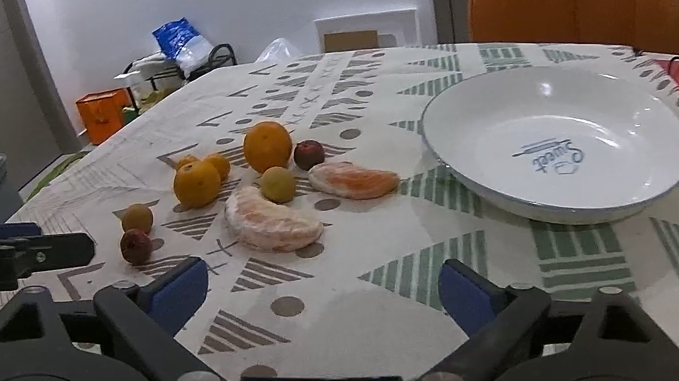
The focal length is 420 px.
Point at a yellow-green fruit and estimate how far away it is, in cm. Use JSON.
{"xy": [277, 184], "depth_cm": 30.3}
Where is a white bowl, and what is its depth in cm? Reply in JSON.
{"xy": [549, 144], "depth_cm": 29.1}
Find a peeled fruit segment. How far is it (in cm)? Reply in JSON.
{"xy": [261, 224], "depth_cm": 26.0}
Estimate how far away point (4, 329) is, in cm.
6.2
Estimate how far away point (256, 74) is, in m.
0.60
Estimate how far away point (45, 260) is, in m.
0.18
